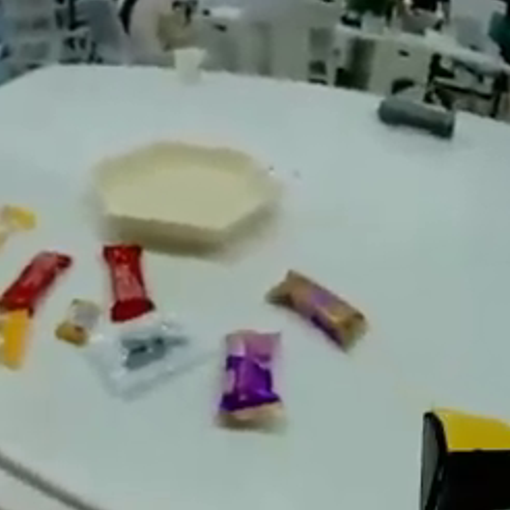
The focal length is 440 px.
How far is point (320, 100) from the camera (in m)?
0.951
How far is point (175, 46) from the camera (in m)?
2.446
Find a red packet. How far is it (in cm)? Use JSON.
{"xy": [133, 301], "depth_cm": 34.7}
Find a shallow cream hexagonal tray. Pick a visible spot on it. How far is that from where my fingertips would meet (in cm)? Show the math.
Where the fingertips would meet: pixel (235, 394), depth ≈ 12.8 cm
Shallow cream hexagonal tray: pixel (171, 193), depth ≈ 51.8 cm
Ahead = object depth - fingertip depth = 51.8 - 12.8 = 39.0 cm
Right of the fingertips ≈ -4.5 cm
Down from the fingertips ≈ -8.1 cm
Straight-line distance = √(ahead² + right² + down²) = √(39.0² + (-4.5)² + (-8.1)²) = 40.1 cm
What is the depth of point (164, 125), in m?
0.741
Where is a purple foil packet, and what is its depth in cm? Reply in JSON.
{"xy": [247, 401], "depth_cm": 26.3}
